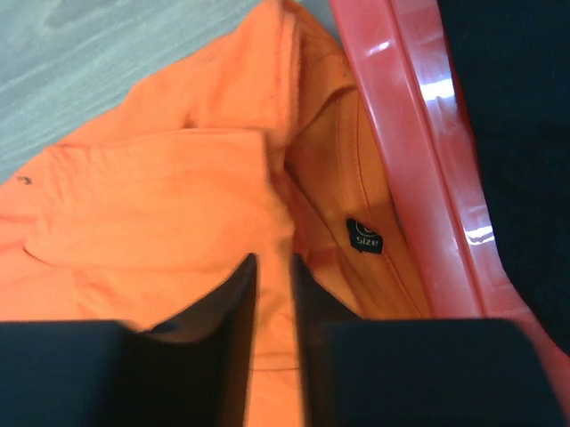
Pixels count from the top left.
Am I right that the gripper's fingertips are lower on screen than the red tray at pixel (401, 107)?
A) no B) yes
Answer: B) yes
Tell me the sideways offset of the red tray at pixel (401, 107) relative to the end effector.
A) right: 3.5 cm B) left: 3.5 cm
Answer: A) right: 3.5 cm
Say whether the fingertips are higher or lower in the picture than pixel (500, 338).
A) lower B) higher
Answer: B) higher
